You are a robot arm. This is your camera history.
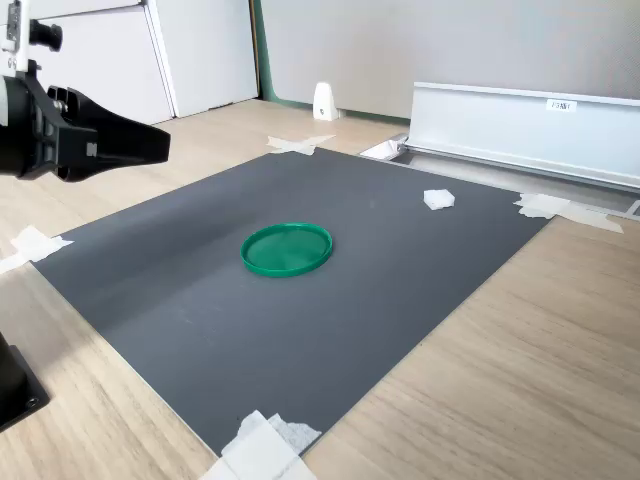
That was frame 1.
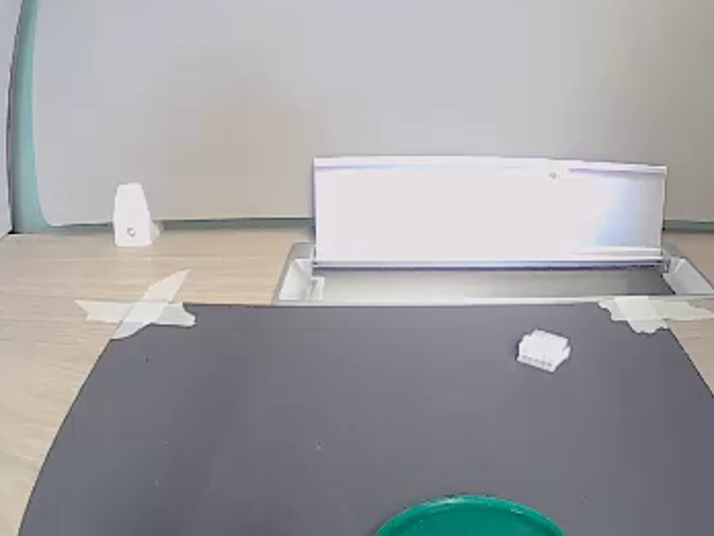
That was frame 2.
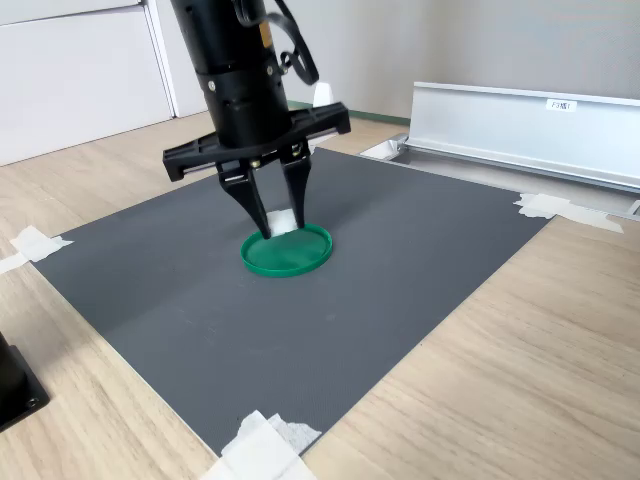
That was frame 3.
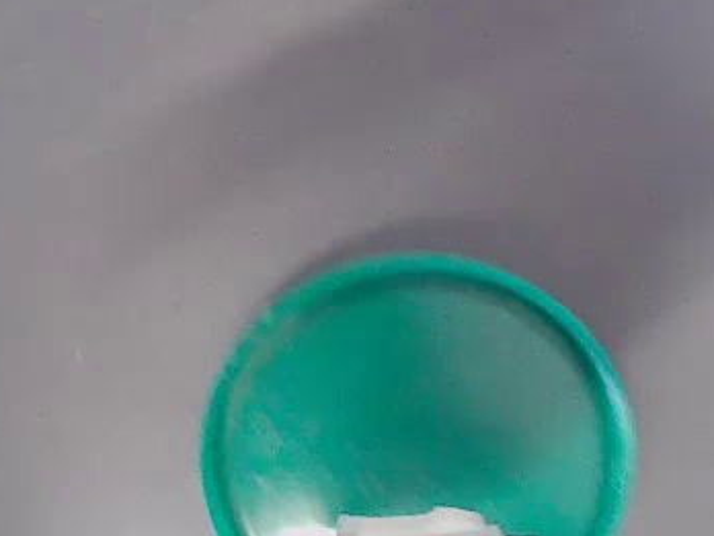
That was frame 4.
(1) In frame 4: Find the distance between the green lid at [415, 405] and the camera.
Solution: 10.5 centimetres.
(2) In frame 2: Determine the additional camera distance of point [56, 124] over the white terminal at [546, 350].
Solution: 15.5 centimetres.
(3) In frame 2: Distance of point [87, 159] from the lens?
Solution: 49.9 centimetres.
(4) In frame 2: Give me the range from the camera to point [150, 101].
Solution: 47.2 centimetres.
